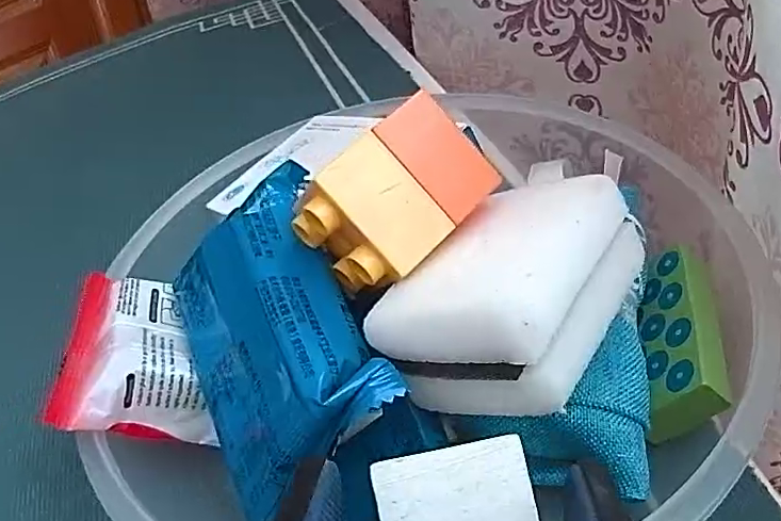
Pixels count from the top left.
> Looking from the camera, where would a wedge on the yellow-and-orange toy brick at [413, 177] stop it from drifting sideways into the green brick at [680, 312], left or right?
right
> If the green brick at [680, 312] were mistakenly moved to exactly where the yellow-and-orange toy brick at [413, 177] is, would it shift to the left or right?
left
> Rotate this image 180 degrees: would the yellow-and-orange toy brick at [413, 177] then appear lower than the green brick at [680, 312]?
yes
